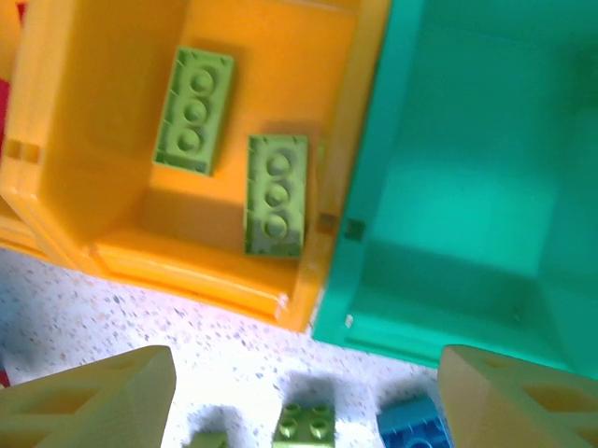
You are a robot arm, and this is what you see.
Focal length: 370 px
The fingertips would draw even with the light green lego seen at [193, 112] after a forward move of 0.135m.
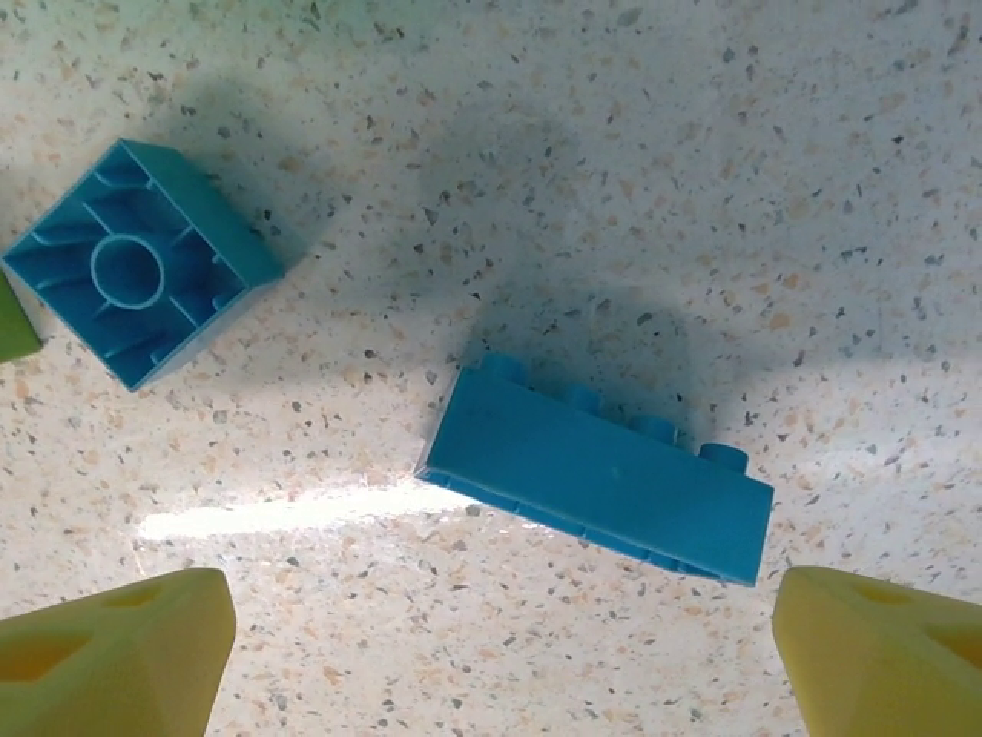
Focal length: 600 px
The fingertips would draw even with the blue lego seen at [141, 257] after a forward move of 0.040m.
